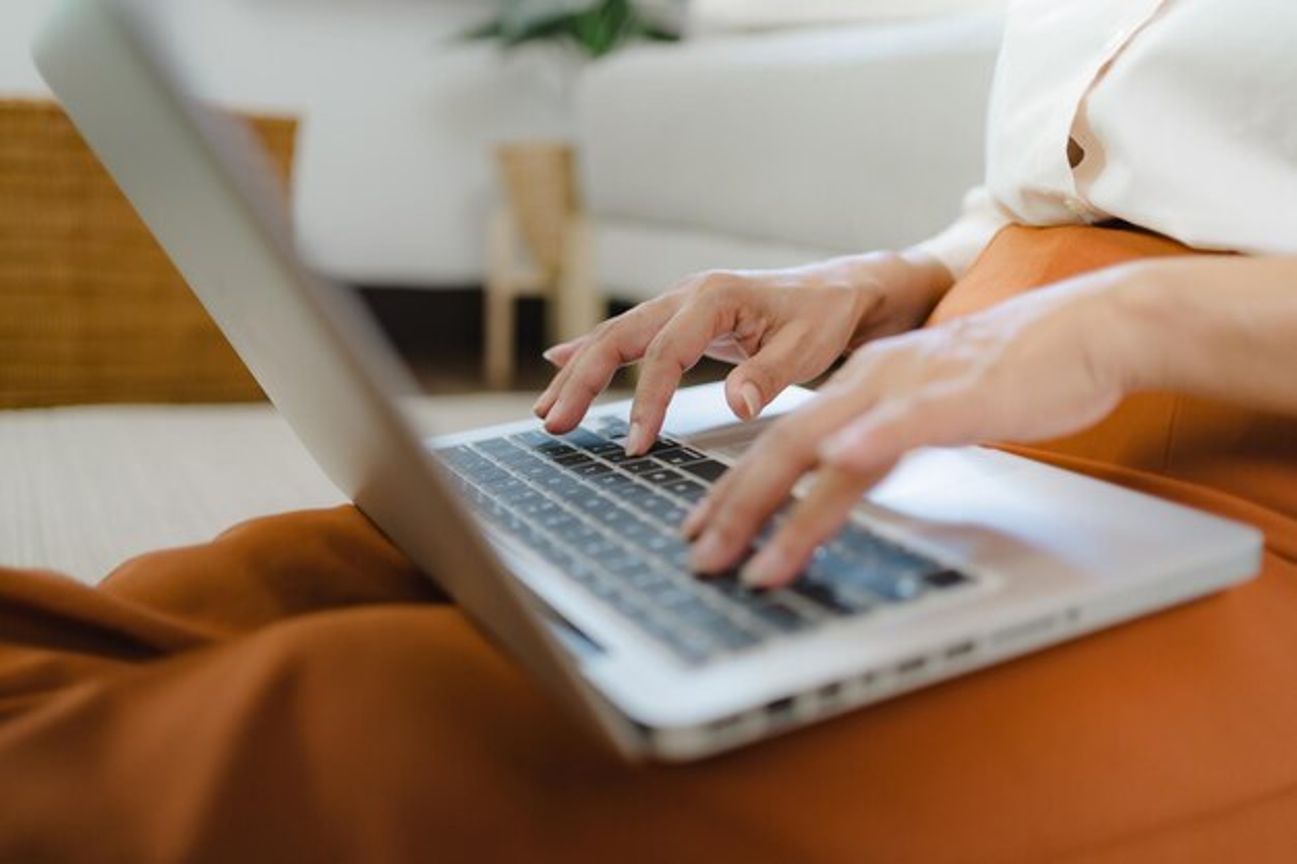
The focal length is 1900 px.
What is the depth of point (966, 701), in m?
0.62
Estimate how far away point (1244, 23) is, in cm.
78.2
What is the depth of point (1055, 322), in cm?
66.2
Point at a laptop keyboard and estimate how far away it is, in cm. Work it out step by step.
Pixel: (649, 548)
Opposite edges: (438, 456), (964, 585)
Size in pixels = √((964 - 438)² + (585 - 456)²) = 542 px
Physical size ≈ 19.0 cm
Distance = focal length · physical size / size in pixels = 1900 · 19.0 / 542 = 66.6 cm
